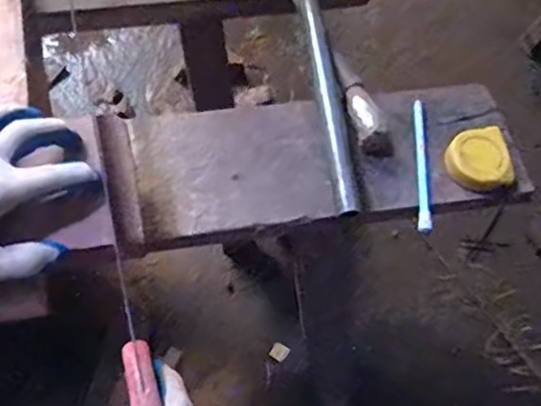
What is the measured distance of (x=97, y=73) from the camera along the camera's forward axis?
1232 mm

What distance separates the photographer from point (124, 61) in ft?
4.092

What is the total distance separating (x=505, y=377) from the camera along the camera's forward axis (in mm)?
1025

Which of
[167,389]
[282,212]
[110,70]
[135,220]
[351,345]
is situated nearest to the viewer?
[167,389]

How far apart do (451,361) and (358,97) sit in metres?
0.581

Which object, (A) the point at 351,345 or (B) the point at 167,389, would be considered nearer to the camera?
(B) the point at 167,389

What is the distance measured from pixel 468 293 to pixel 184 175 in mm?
656

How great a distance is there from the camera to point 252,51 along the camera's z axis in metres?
1.308

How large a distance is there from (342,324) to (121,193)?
614 millimetres

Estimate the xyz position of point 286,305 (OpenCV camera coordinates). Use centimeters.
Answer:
(2.4, 16.7, 101.4)

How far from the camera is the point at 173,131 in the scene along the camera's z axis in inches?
23.47

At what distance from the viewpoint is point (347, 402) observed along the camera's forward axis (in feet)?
3.099

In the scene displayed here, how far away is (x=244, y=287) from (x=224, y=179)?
19.23 inches

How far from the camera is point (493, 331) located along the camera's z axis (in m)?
1.055

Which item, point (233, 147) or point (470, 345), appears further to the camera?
point (470, 345)

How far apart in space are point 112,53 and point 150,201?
30.87 inches

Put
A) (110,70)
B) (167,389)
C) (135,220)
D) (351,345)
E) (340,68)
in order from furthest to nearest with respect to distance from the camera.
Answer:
(110,70)
(351,345)
(340,68)
(135,220)
(167,389)

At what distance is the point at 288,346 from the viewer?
991 millimetres

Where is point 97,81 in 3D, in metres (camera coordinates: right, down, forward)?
(-0.343, -0.239, 1.224)

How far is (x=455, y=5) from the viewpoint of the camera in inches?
59.95

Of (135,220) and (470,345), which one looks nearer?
(135,220)

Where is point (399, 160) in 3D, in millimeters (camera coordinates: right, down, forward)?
(122, -40, 610)

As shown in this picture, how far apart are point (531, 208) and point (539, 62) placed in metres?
0.299
